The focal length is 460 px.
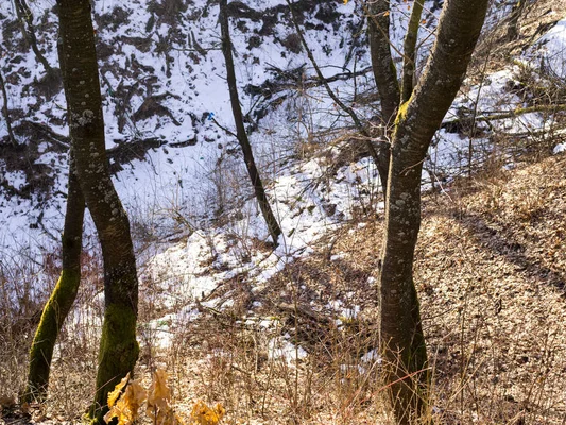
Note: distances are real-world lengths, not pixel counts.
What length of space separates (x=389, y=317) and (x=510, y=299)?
2.57m

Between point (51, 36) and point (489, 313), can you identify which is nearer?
point (489, 313)

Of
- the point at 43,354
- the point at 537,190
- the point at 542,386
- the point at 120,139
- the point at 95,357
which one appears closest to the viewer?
the point at 542,386

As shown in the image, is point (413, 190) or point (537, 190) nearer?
point (413, 190)

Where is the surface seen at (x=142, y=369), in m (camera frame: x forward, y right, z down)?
(4.87, -1.48, 1.65)

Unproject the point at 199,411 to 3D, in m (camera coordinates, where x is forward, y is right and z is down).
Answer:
(1.94, -0.35, 0.84)

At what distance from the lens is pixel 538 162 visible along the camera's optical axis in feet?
22.1

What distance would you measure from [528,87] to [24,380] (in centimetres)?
836

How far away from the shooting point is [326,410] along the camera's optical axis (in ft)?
10.3

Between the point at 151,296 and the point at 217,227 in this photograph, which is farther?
the point at 217,227

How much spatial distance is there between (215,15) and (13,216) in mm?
9184

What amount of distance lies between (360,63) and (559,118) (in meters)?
7.61

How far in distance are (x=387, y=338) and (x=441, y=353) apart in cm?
196

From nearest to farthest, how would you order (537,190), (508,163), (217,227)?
(537,190) → (508,163) → (217,227)

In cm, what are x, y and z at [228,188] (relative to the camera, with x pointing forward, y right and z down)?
(1083, -127, -56)

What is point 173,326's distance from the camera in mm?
6026

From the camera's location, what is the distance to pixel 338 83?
13.3 m

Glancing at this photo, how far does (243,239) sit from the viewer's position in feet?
28.8

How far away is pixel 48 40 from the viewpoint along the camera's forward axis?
47.4ft

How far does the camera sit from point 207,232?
986 cm

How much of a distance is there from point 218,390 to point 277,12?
47.4ft

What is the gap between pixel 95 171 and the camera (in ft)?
9.58

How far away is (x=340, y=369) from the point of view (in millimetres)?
3376
